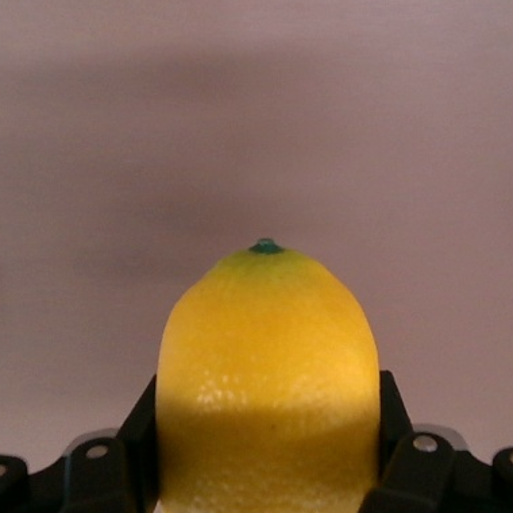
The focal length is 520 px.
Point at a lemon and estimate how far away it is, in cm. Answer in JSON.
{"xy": [269, 365], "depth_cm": 11.6}
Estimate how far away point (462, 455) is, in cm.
11.6
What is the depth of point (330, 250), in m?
0.402
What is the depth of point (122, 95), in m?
0.366
